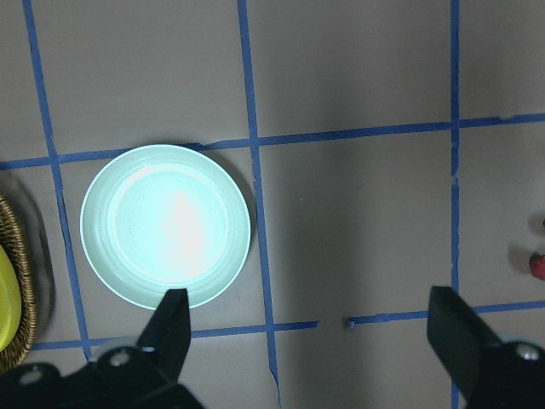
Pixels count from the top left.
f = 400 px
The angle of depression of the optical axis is 80 degrees.
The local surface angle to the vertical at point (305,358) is 90 degrees.
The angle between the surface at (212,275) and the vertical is 65 degrees.
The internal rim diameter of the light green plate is 0.186 m.
